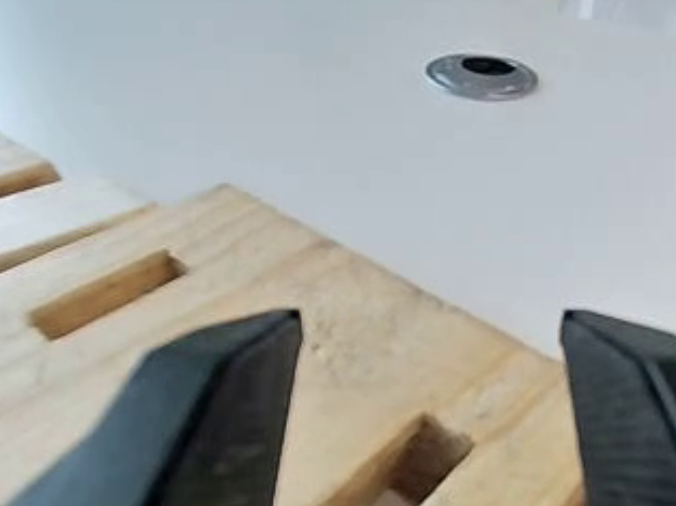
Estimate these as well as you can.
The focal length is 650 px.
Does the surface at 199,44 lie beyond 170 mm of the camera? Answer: yes
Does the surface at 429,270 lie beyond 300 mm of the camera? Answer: no
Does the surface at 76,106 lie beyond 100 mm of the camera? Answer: yes
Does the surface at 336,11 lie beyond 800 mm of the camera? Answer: no
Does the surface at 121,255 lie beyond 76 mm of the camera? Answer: yes
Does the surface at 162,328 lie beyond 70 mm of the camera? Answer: yes
